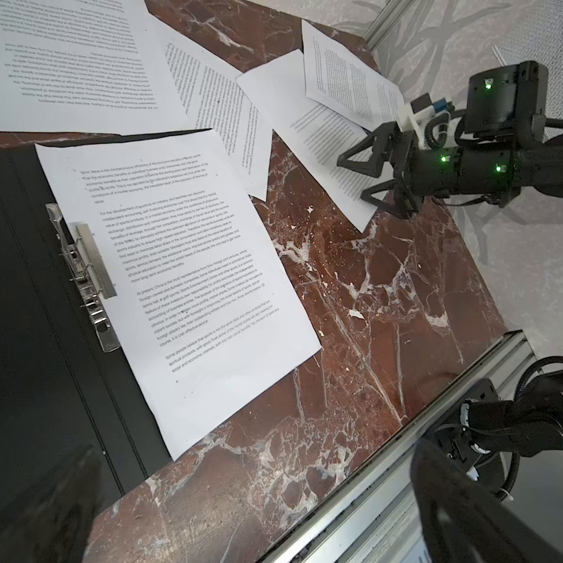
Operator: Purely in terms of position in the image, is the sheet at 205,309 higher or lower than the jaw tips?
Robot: higher
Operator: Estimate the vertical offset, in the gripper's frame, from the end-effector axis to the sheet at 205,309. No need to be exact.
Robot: 9 centimetres down
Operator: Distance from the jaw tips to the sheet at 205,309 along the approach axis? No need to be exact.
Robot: 23 centimetres
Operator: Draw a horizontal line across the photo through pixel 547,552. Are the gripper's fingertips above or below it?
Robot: above
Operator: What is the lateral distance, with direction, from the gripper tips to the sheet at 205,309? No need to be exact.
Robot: 5 centimetres left
